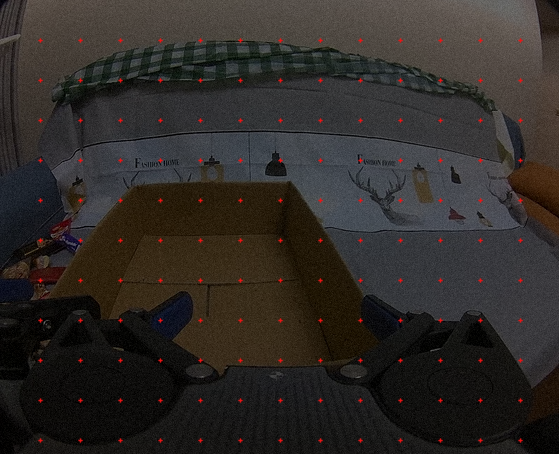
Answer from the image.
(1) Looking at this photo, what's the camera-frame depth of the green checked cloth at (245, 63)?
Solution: 58 cm
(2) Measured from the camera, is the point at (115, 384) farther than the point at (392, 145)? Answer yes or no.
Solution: No
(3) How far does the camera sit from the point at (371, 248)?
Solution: 54 cm
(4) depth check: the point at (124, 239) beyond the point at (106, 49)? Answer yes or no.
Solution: No
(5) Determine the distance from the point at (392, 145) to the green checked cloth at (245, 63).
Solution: 48 cm
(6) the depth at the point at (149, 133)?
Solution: 60 cm
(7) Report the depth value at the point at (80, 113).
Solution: 53 cm
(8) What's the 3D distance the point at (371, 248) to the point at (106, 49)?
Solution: 103 cm
